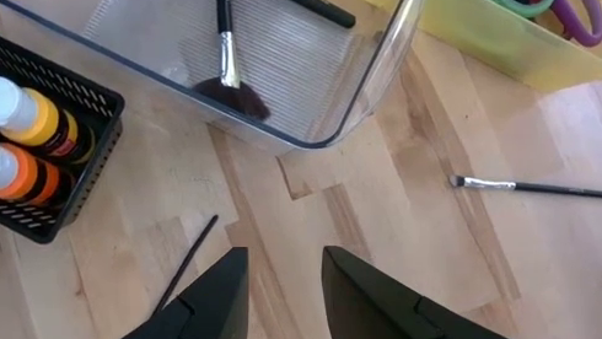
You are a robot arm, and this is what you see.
> Which way should the gripper move sideways to get away from the brush @ (224, 90), left or right?
right
> Which way sideways should the matt black plastic basket @ (90, 100) move so that it sits halfway across the photo horizontally?
right
> right or left: where does the brush @ (224, 90) have to go to get to the yellow plastic bin @ (548, 62)?
right
> Say the robot moves its gripper 4 inches forward in the direction it's pointing. Would the fingertips end up past where they'd be level with the matt black plastic basket @ (90, 100)?
no
